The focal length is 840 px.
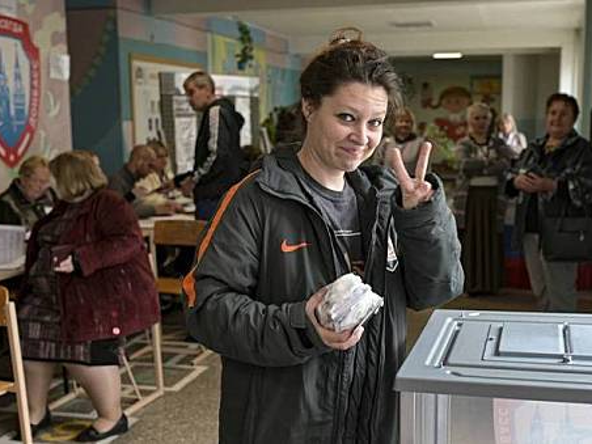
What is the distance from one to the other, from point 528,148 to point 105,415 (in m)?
2.78

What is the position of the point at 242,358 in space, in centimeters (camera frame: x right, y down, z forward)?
(-9, 23, 144)

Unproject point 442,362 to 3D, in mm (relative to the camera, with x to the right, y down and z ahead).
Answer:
(213, 205, 1238)

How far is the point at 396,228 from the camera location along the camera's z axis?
1508 millimetres

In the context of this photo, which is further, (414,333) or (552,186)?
(552,186)

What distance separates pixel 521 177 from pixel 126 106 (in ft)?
12.2

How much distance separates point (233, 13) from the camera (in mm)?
7437

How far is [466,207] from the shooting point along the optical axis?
6054 millimetres

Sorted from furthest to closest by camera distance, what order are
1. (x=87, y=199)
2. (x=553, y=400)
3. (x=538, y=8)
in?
(x=538, y=8) > (x=87, y=199) > (x=553, y=400)

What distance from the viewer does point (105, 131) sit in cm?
712

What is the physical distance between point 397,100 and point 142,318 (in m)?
2.28

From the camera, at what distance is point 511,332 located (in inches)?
54.2

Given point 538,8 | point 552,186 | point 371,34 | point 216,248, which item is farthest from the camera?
point 371,34

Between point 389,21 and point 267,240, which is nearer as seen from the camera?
point 267,240

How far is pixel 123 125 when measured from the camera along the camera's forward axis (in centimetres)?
713

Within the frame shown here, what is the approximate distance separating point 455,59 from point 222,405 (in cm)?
1587

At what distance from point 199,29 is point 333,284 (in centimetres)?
770

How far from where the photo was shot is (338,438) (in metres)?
1.52

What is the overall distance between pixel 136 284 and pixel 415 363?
2.49 m

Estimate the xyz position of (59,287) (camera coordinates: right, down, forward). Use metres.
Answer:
(-0.98, 0.27, 3.45)

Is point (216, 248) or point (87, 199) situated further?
point (87, 199)

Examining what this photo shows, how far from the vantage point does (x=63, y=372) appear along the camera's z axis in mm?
4357

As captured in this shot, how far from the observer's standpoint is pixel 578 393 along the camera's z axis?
3.65 ft
